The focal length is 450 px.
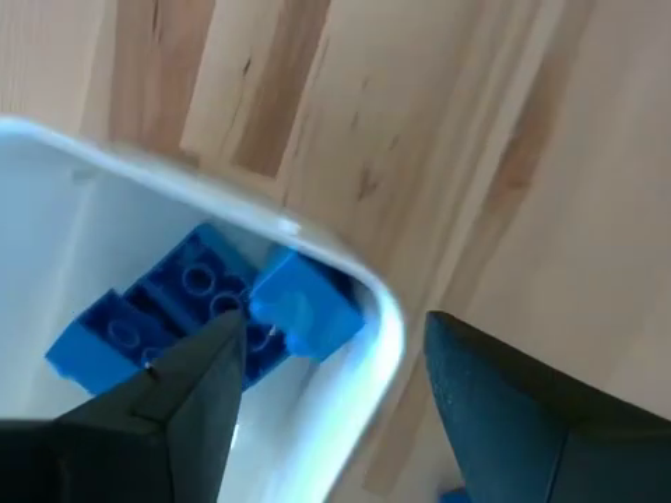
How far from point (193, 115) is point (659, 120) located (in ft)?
0.619

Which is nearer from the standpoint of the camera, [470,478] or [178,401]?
[178,401]

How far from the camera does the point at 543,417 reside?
0.214 ft

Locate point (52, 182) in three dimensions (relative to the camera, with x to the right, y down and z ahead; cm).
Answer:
(-12.1, -3.0, 18.4)

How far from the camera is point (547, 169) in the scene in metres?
0.194

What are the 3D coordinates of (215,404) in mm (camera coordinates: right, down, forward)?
(-22, 27, 79)

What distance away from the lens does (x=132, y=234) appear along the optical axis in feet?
0.641

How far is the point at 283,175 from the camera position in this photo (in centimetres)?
19.2

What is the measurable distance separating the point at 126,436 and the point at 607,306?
8.50 inches

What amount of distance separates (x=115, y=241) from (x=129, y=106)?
5.9cm

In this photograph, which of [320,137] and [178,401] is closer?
[178,401]

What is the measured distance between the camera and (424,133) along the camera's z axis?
18.9 centimetres

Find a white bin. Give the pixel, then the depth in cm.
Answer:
(164, 315), 17.3 cm

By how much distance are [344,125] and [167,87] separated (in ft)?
0.246

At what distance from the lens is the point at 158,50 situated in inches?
7.04

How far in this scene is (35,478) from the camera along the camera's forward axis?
34 mm

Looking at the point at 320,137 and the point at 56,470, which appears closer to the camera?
the point at 56,470

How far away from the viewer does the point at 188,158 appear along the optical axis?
0.189 m
